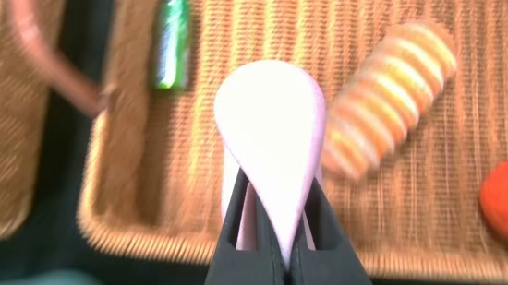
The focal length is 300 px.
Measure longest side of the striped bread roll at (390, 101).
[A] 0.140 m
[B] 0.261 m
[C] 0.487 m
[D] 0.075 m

A

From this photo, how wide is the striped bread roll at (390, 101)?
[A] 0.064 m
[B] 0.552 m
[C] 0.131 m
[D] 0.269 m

A

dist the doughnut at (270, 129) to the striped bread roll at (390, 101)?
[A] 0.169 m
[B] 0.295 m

A

